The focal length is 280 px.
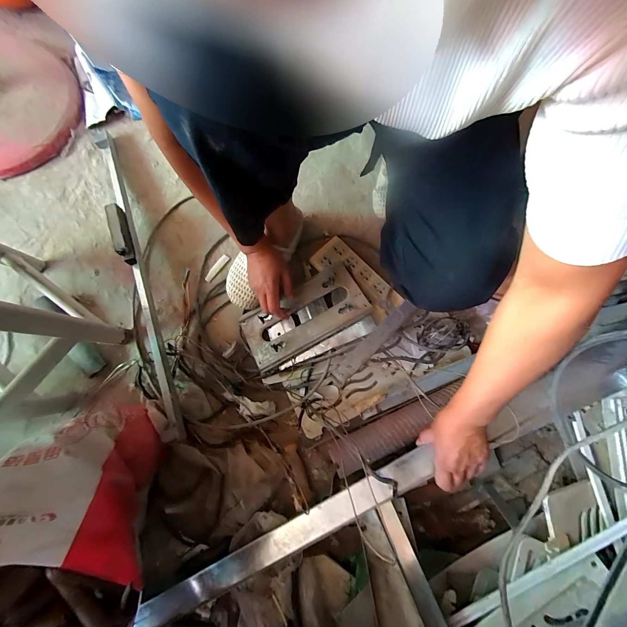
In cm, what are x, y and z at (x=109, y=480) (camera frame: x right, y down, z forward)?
(-28.7, 23.5, 39.2)

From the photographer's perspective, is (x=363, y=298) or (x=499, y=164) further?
(x=363, y=298)

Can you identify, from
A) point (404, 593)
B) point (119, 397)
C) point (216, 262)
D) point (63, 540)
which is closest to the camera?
point (63, 540)

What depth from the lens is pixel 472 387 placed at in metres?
0.36

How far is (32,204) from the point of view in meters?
0.65

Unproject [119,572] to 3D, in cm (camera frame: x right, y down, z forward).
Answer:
(-22.5, 30.0, 32.2)

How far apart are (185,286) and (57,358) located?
0.24 m

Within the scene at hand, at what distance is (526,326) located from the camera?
291mm

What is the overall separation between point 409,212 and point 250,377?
0.42m

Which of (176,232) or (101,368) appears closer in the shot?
(101,368)

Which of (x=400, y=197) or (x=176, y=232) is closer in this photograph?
(x=400, y=197)

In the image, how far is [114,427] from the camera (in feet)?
1.53

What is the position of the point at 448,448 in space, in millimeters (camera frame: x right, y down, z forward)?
(195, 195, 404)

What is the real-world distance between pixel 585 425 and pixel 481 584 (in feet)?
1.03

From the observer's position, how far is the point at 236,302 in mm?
596

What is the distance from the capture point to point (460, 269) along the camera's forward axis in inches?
14.72

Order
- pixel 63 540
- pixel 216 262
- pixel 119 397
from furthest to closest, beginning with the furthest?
1. pixel 216 262
2. pixel 119 397
3. pixel 63 540

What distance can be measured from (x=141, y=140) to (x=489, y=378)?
90.1 cm

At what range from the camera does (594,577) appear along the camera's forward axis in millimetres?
409

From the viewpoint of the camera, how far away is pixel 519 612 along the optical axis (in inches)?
16.26

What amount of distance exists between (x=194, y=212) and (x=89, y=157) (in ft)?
0.98

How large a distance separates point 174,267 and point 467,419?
2.112 ft

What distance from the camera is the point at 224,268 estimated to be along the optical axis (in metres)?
0.65
